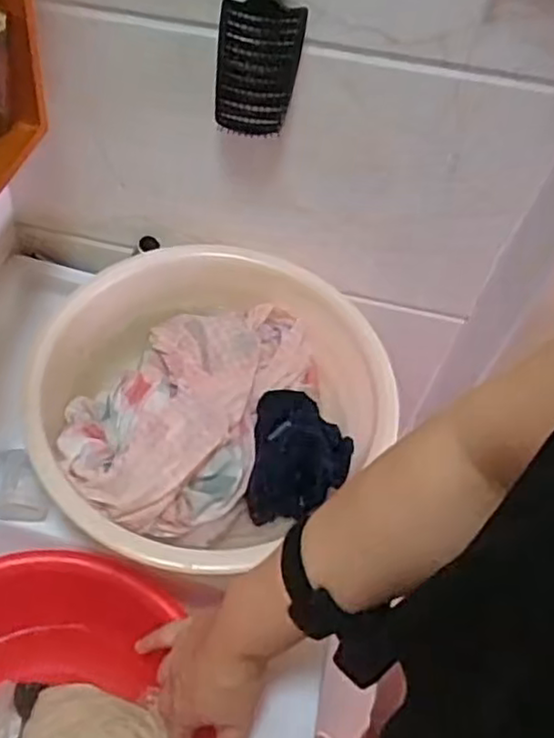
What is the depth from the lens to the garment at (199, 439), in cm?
69.1
